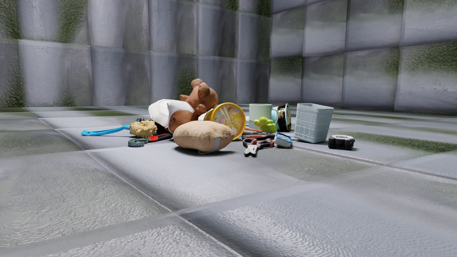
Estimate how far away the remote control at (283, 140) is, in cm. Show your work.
Edge pixels: (274, 137), (291, 143)
Real size across the line of sight ≈ 5.4 cm
Apparent size = sqrt((291 - 274)^2 + (143 - 137)^2) = 18 px
Focal length ≈ 330 px
Depth = focal length * real size / apparent size = 330 * 5.4 / 18 = 99.0 cm
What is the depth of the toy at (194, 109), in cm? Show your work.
Edge pixels: (165, 128), (210, 87)
Real size across the line of sight ≈ 18.9 cm
Apparent size = sqrt((210 - 165)^2 + (128 - 87)^2) = 61 px
Depth = focal length * real size / apparent size = 330 * 18.9 / 61 = 102.2 cm
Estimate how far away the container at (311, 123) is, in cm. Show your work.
Edge pixels: (316, 104), (308, 142)
Real size across the line of sight ≈ 12.3 cm
Apparent size = sqrt((316 - 308)^2 + (142 - 104)^2) = 39 px
Depth = focal length * real size / apparent size = 330 * 12.3 / 39 = 104.1 cm
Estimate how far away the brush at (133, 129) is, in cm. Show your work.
Edge pixels: (82, 135), (155, 124)
Real size across the line of sight ≈ 24.1 cm
Apparent size = sqrt((155 - 82)^2 + (135 - 124)^2) = 74 px
Depth = focal length * real size / apparent size = 330 * 24.1 / 74 = 107.5 cm
